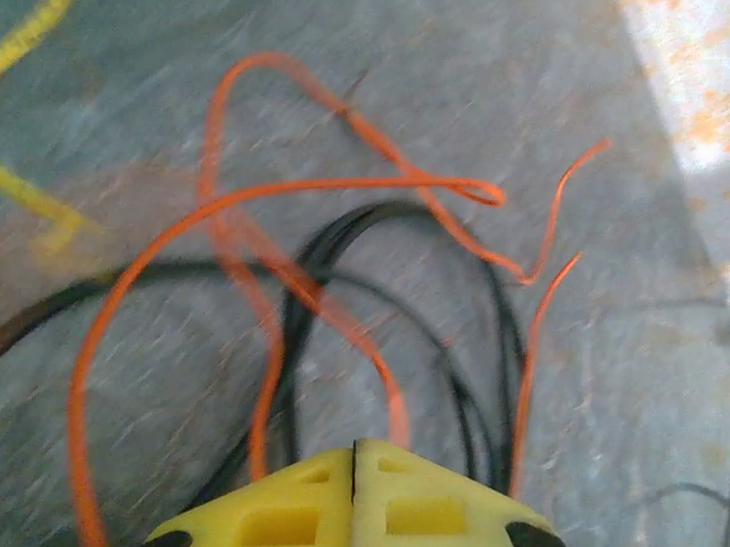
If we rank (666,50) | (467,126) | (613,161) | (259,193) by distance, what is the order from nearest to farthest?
(259,193), (467,126), (613,161), (666,50)

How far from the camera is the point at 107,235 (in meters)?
0.09

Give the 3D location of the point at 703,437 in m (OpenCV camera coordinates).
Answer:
(0.211, 0.103, 0.312)

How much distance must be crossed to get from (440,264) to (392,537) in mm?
112

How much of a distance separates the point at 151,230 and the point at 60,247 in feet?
0.06

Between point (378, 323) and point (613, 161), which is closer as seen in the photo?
point (378, 323)

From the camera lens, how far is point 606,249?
10.87 inches

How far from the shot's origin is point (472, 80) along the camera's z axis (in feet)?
0.70

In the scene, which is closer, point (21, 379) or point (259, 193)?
point (21, 379)

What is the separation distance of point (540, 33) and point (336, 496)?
29.6cm

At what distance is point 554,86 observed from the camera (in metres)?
0.28

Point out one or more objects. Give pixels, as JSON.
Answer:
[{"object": "tangled orange cable", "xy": [336, 184]}]

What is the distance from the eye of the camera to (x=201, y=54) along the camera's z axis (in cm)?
11.9

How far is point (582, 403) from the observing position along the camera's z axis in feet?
0.69

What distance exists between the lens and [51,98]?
0.302ft

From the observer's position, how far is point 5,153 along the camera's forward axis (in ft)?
0.28

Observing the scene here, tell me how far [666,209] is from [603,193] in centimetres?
13.4

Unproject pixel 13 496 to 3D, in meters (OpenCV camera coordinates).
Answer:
(-0.053, 0.034, 0.073)
